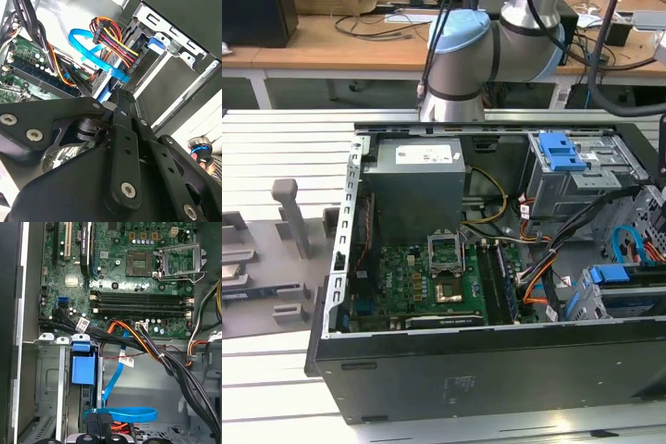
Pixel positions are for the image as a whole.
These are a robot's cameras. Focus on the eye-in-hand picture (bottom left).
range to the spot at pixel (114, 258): 0.369 m
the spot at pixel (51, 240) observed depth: 0.362 m
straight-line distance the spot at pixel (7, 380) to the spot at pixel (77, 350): 0.070 m
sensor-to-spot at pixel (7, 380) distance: 0.191 m
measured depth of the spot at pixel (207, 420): 0.250 m
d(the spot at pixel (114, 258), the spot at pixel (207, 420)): 0.266 m
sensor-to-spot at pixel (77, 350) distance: 0.212 m
